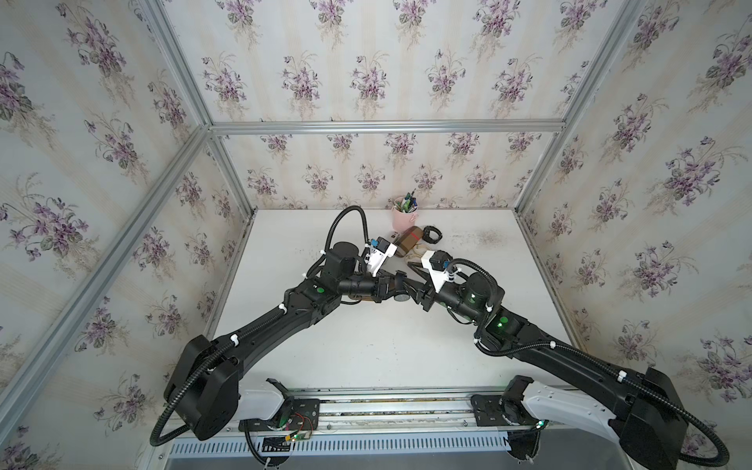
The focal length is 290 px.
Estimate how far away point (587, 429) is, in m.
0.521
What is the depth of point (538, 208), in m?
1.161
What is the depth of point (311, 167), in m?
1.105
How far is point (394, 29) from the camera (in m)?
0.786
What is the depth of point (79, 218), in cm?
55.4
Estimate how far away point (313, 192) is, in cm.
118.2
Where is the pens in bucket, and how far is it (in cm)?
(409, 204), 107.2 cm
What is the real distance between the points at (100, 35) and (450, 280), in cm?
89.1
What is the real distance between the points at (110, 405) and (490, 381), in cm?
91.3
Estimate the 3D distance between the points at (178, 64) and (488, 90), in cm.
91.0
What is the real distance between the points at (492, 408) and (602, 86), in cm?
96.7
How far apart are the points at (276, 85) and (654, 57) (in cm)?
100.4
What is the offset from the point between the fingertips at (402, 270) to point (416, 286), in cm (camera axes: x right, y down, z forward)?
2.6, 2.7, -6.4
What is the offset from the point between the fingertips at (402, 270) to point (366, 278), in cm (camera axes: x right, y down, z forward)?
-8.5, 1.4, -3.3
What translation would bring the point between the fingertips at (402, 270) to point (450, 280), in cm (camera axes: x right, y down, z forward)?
9.5, 1.0, -8.9
